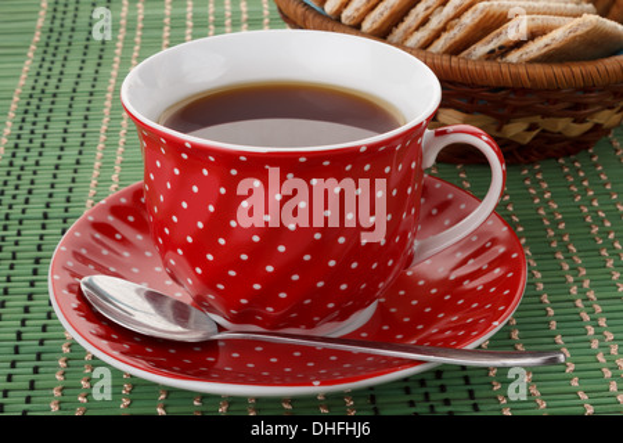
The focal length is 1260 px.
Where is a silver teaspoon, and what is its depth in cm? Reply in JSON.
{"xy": [201, 326], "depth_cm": 36.5}
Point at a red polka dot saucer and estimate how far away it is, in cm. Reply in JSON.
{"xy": [274, 368], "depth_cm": 35.4}
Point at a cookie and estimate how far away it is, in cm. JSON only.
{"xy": [514, 35], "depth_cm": 43.5}
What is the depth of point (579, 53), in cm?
44.4
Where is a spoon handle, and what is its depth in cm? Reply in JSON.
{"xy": [407, 350], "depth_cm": 34.3}
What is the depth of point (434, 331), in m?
0.368
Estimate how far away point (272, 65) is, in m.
0.407
